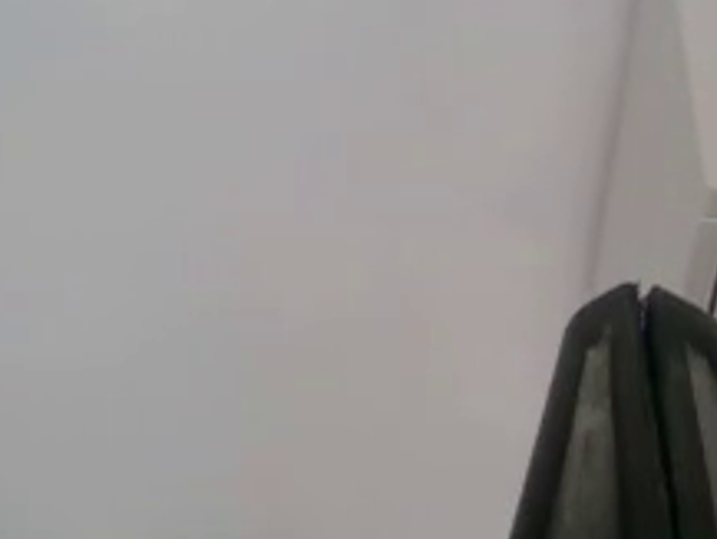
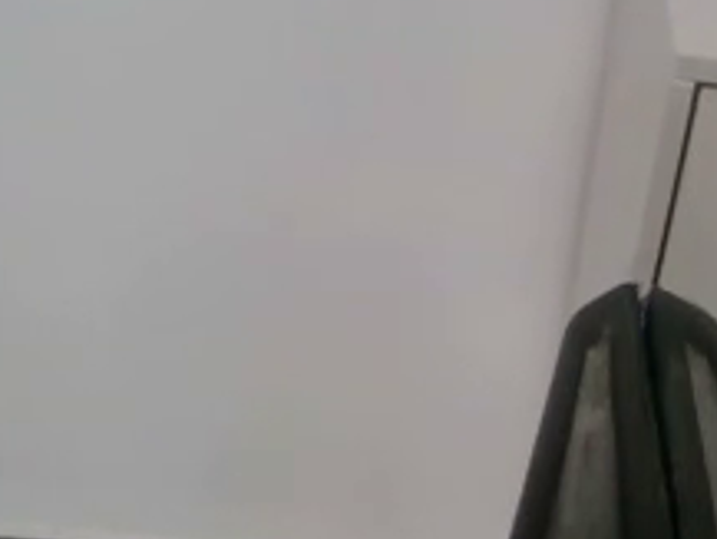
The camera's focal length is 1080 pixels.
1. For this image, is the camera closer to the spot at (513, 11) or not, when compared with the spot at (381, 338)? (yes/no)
yes
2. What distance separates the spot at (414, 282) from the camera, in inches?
33.9 inches, roughly.
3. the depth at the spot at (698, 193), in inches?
The camera is 17.0 inches from the spot at (698, 193).
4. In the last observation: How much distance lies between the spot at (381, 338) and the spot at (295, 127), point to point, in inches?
roughly 7.8 inches
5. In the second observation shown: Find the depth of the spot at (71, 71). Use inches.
About 31.6 inches.
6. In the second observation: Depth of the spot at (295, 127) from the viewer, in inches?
31.4 inches or so.
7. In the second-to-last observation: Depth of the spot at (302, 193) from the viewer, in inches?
About 28.2 inches.
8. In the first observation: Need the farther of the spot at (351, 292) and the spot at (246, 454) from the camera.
The spot at (246, 454) is farther.
